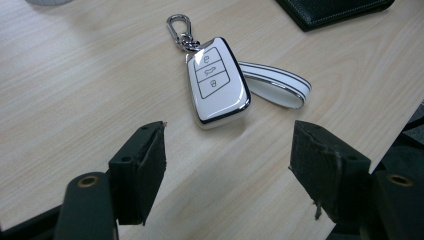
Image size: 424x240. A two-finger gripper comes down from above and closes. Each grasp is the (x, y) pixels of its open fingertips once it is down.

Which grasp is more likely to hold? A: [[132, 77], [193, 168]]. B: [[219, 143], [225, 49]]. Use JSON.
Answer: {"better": "B", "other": "misses"}

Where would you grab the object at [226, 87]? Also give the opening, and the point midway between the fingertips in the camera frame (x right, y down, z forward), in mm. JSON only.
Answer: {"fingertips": [[189, 53], [254, 131]], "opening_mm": 86, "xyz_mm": [5, -24, 166]}

